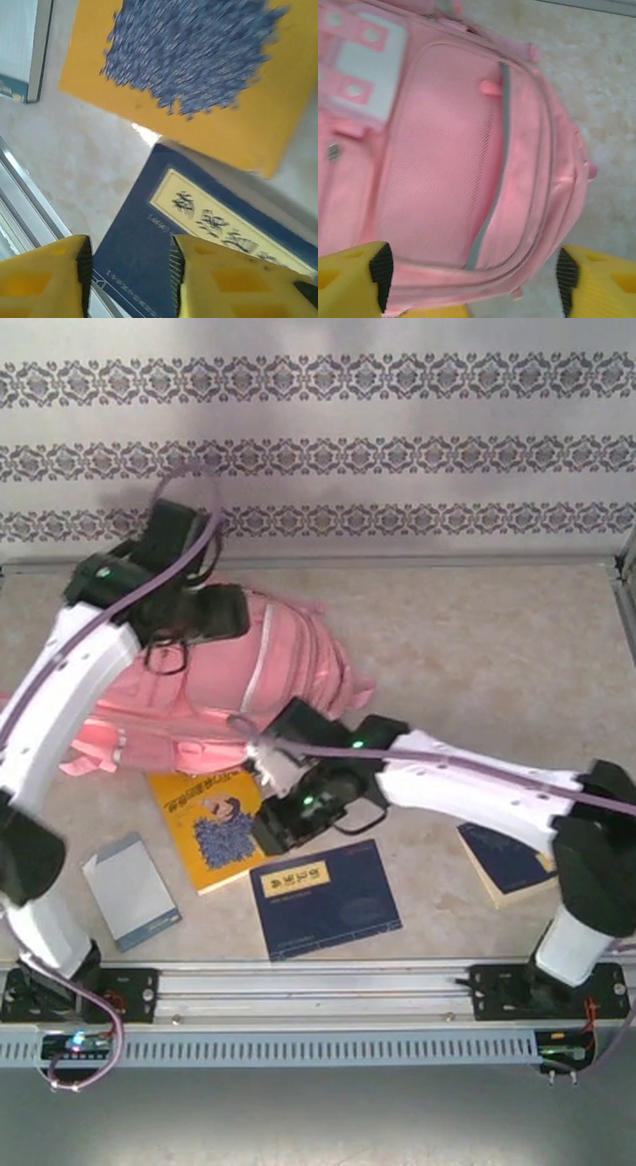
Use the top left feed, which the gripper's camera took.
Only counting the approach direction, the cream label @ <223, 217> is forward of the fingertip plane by 66 mm.
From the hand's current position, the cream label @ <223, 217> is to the right.
